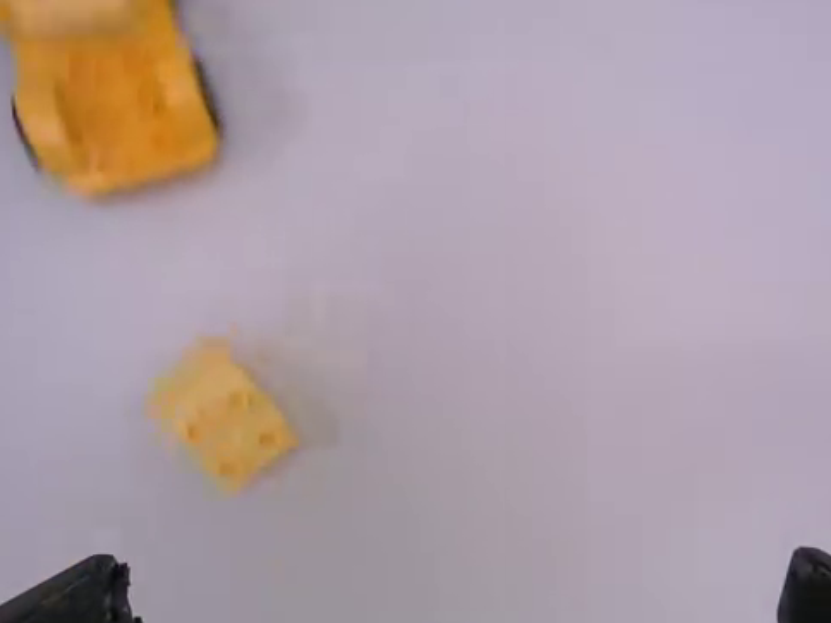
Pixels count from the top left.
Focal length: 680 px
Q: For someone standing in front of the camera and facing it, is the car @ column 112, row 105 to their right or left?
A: right
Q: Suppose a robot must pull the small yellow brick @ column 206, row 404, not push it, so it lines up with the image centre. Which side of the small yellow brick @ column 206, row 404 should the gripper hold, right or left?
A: right
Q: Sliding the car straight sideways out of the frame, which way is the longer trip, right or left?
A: right
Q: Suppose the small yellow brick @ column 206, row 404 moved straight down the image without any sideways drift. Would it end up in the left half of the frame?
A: yes
